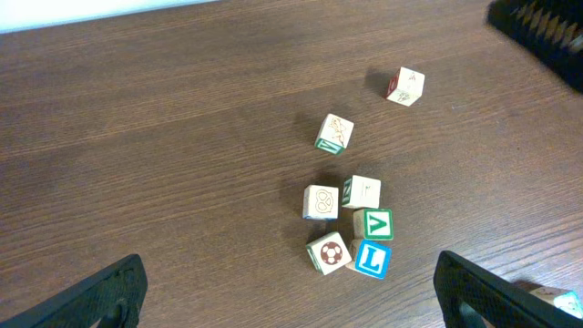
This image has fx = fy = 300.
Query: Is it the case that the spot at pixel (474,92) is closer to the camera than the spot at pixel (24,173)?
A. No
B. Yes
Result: A
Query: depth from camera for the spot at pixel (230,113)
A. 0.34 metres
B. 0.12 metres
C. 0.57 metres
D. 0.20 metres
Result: A
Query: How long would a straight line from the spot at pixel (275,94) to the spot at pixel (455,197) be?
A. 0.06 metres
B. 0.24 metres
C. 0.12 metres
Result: B
